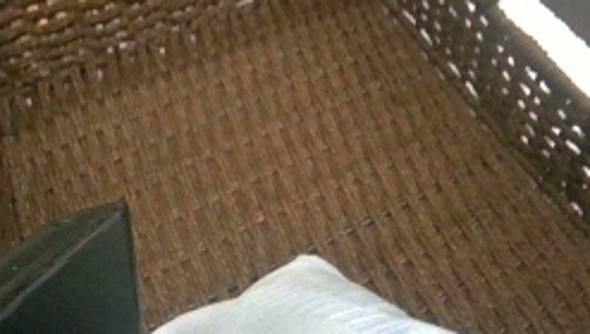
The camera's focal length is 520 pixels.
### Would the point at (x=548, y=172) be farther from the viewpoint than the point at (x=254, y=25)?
No.

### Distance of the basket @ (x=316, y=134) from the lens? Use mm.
297 millimetres.

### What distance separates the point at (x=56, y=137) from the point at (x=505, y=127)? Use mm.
256 millimetres.

